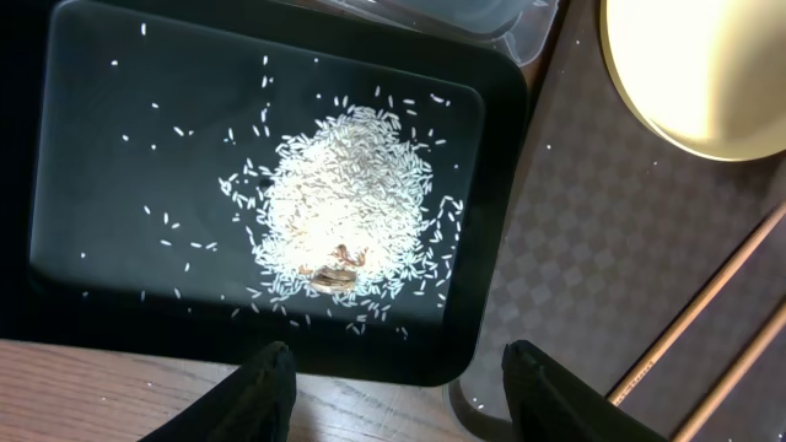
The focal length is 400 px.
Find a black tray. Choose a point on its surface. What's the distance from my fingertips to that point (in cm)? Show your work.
Where the fingertips would meet: at (392, 363), depth ≈ 9.5 cm
Black tray: at (74, 147), depth ≈ 22.0 cm
Forward = object depth - fingertip depth = 22.0 - 9.5 = 12.5 cm
Right of the fingertips ≈ -17.8 cm
Down from the fingertips ≈ -7.5 cm
Straight-line distance = sqrt(forward^2 + right^2 + down^2) = sqrt(12.5^2 + (-17.8)^2 + (-7.5)^2) = 23.0 cm
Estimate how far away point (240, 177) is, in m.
0.232
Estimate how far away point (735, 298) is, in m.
0.284
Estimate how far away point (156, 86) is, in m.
0.220
